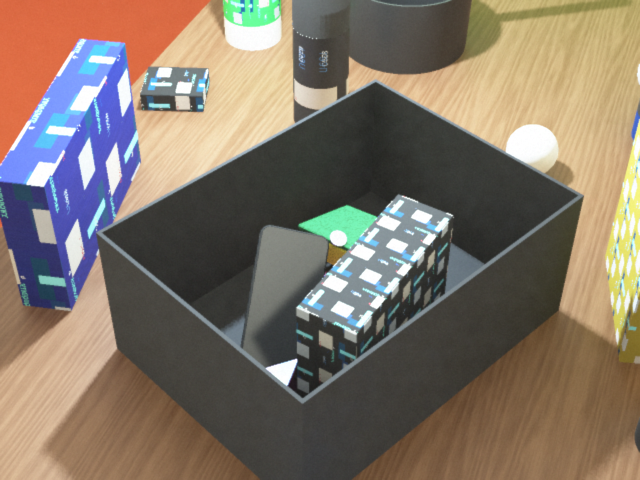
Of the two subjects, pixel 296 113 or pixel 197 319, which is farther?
pixel 296 113

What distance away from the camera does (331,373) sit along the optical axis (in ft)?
3.303

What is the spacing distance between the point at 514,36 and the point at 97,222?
755mm

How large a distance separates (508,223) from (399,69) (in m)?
0.449

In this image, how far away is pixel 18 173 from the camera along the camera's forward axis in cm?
109.5

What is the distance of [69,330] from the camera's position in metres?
1.181

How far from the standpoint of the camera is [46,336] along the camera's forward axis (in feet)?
3.852

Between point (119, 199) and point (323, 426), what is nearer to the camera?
point (323, 426)

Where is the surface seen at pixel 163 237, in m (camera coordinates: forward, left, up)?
(1.118, 0.166, 0.003)

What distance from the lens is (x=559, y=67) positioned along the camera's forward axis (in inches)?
62.51

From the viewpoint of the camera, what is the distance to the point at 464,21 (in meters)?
1.564

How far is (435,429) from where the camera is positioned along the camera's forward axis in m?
1.080

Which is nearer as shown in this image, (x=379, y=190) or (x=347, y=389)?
(x=347, y=389)

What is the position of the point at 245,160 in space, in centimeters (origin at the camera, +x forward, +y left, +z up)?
(115.1, 8.1, 8.7)

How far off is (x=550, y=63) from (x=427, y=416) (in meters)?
0.717

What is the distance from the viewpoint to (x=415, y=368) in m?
1.011

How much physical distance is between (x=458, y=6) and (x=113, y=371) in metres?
0.748

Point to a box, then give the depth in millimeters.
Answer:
(175, 89), 1490 millimeters
